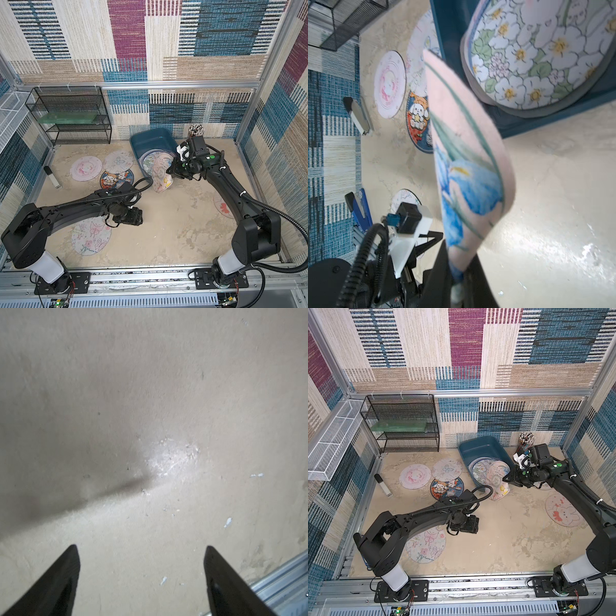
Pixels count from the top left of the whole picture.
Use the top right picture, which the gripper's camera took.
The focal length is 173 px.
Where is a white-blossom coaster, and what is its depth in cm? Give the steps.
Position in the image: (541, 53)
Edge pixels: (461, 58), (610, 58)
Span in the image = 610 - 461 = 149 px
Actual span ~ 20.3 cm
Distance = focal length * actual span / span in the image = 173 * 20.3 / 149 = 23.6 cm
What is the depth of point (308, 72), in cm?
60.3
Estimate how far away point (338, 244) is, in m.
0.72
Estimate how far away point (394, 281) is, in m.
0.26
